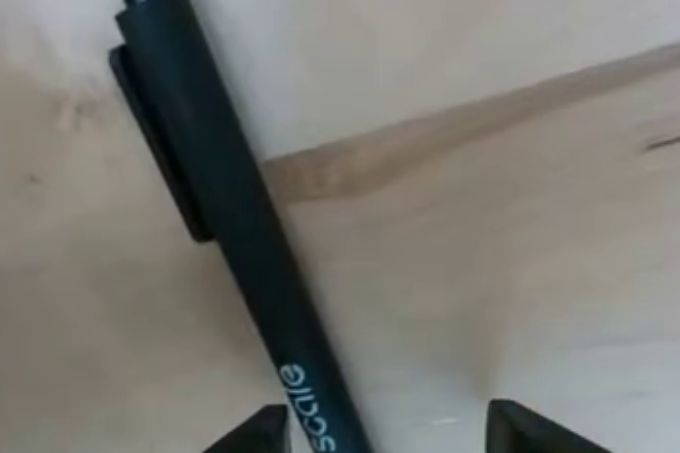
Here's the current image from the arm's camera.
Q: Would the left arm have the shorter reach to the black pen at 167,71, if arms stood at the photo's left and right edges?
A: yes
Q: If the black pen at 167,71 swapped spots with whatever lies at the centre of the frame, would the centre item head right or left?
A: left
